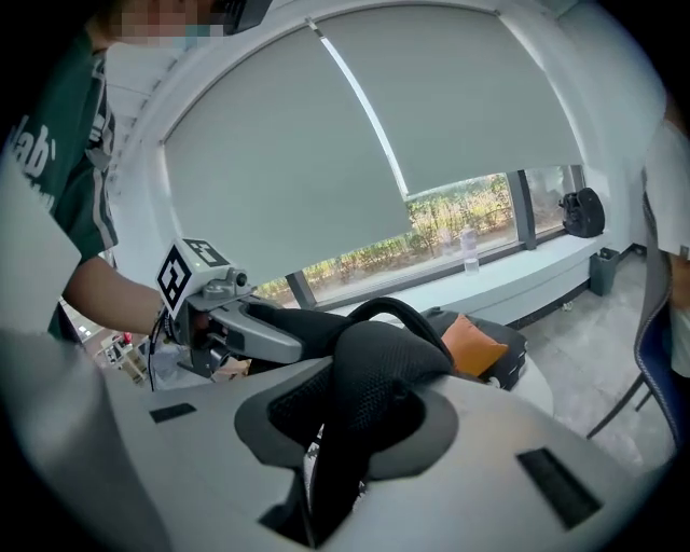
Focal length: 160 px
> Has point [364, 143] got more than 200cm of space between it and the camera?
no
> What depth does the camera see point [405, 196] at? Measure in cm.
84.6cm
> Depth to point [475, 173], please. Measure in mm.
726mm
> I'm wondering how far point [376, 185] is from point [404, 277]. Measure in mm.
657mm
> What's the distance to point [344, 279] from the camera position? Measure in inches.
50.5in
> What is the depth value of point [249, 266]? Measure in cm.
113.0cm
